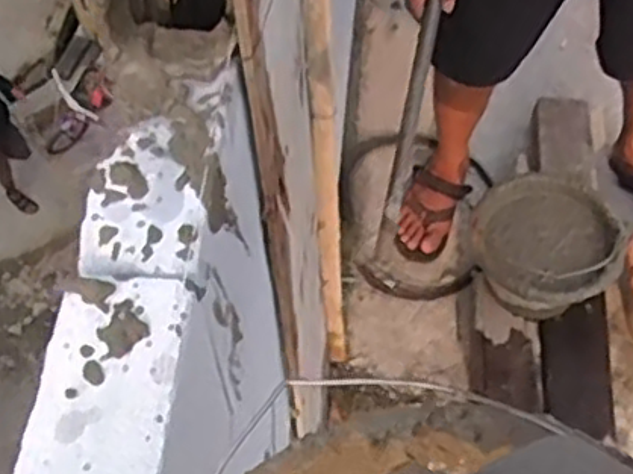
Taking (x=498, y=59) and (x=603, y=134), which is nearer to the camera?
(x=498, y=59)

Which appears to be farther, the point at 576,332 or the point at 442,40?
the point at 576,332

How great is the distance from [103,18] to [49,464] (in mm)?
293

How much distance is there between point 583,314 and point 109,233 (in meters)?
1.24

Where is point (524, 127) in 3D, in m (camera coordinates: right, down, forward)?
(0.482, -0.252, 2.022)

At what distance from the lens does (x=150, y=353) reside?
0.48 metres

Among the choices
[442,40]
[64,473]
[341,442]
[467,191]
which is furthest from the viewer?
[467,191]

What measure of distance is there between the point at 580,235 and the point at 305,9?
81.7cm

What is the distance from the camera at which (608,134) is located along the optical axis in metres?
1.91

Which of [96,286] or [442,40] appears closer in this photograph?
[96,286]

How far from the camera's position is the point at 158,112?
590 millimetres

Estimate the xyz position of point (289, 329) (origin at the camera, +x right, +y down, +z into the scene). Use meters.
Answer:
(-0.027, 0.096, 0.911)

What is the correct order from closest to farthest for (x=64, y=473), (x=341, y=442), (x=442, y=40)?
(x=341, y=442) → (x=64, y=473) → (x=442, y=40)

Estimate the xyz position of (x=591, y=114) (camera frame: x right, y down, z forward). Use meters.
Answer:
(0.608, -0.271, 1.926)

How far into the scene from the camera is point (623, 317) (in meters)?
1.70

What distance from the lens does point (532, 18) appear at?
1.40 m

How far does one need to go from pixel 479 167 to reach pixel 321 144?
885 mm

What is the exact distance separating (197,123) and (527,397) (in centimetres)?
108.5

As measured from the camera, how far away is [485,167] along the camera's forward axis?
197.5 centimetres

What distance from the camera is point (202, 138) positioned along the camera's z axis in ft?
1.88

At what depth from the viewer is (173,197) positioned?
547 mm

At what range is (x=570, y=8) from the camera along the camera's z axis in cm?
207.4

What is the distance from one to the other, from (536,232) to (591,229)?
0.10 metres
